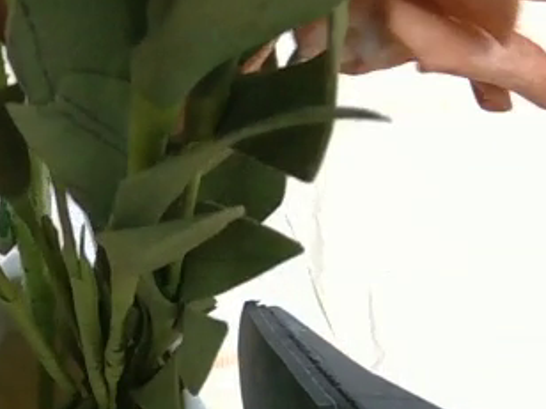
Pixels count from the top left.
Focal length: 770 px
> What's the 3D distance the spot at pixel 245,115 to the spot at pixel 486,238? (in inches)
15.7 in
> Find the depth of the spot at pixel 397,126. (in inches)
20.2 in
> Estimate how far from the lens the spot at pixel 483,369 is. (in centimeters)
43.7 cm
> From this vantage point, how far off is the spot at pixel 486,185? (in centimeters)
49.9 cm
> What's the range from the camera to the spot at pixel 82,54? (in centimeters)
9.0 cm
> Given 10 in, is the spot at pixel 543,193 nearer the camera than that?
No
